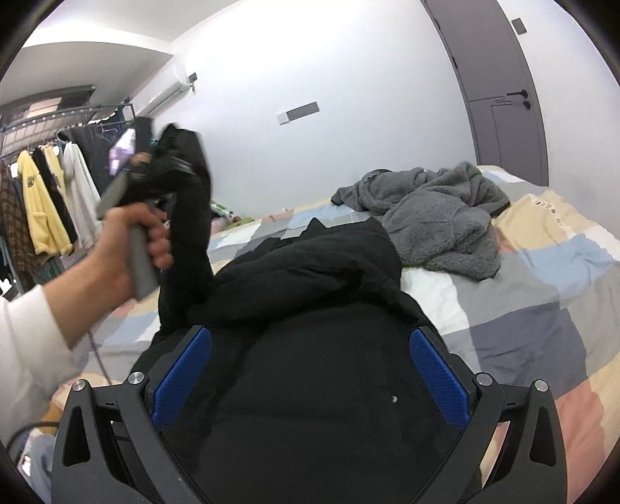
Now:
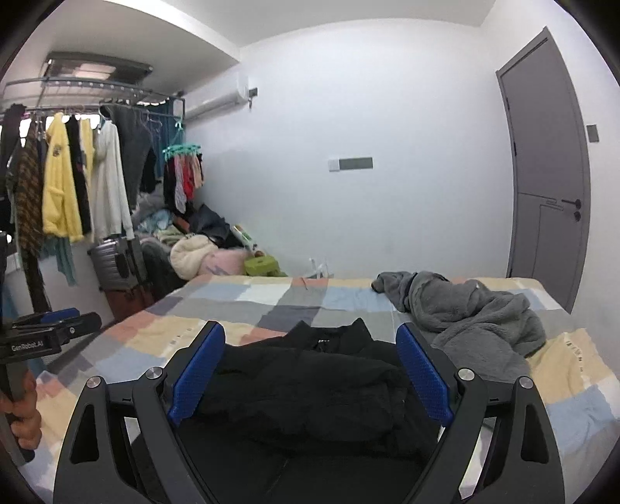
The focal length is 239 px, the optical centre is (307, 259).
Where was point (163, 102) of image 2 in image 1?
[113, 114]
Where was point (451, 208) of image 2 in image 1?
[405, 129]
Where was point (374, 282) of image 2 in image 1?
[332, 197]
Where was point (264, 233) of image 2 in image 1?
[233, 197]
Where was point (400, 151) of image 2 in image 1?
[341, 89]
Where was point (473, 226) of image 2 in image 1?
[431, 140]
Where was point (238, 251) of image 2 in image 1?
[216, 221]
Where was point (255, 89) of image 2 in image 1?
[194, 74]
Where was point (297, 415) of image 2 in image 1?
[253, 283]
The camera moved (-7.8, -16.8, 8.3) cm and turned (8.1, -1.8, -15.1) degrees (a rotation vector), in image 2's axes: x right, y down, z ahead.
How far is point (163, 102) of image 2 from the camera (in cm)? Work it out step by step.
Match in image 1: (113, 114)
Lens distortion: too large to triangulate
Depth: about 182.5 cm
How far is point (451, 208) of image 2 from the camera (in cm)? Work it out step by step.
Match in image 1: (405, 129)
Lens distortion: too large to triangulate
Depth: about 154.6 cm
